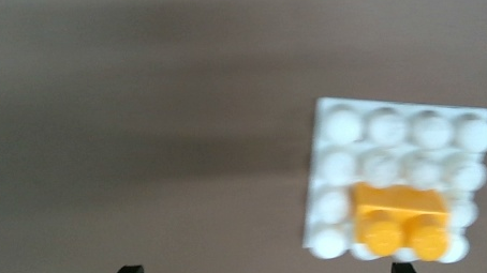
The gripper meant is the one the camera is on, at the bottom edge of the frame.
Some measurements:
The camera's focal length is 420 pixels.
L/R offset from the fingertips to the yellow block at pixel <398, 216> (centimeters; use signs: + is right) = 8.1
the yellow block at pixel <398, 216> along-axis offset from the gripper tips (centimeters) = 12.1
